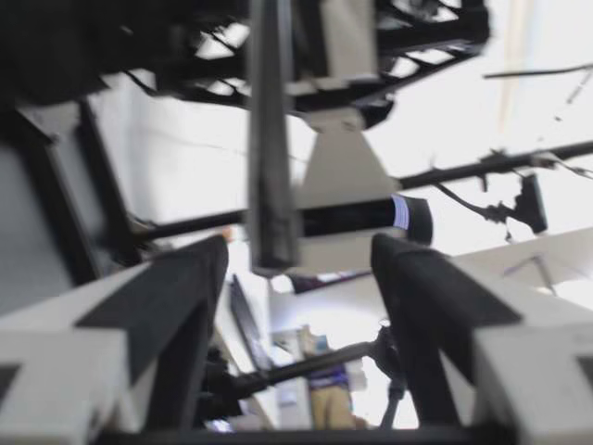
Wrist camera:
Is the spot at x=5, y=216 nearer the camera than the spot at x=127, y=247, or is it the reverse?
the spot at x=5, y=216
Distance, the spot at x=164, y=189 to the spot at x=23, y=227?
0.396 m
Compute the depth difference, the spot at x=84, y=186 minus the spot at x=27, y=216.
0.157 m
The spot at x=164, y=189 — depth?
0.964 m
